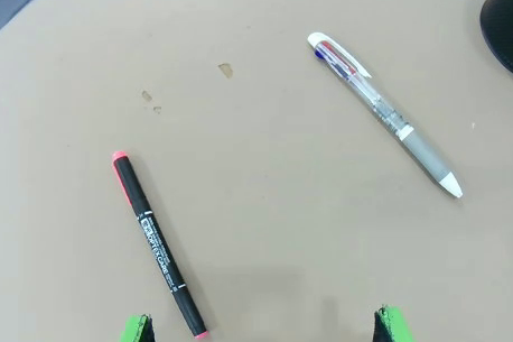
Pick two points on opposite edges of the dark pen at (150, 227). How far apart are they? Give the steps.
Real size ≈ 13.1 cm
Edges: (116, 153), (200, 337)
Size in pixels = sqrt((200 - 116)^2 + (337 - 153)^2) = 202 px
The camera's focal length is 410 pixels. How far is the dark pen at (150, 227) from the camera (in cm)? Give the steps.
Depth = focal length * real size / size in pixels = 410 * 13.1 / 202 = 26.6 cm
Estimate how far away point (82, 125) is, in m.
0.276
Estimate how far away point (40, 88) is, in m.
0.287
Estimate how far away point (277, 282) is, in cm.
24.4
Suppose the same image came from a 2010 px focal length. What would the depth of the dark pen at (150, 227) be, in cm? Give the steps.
Depth = focal length * real size / size in pixels = 2010 * 13.1 / 202 = 130.4 cm
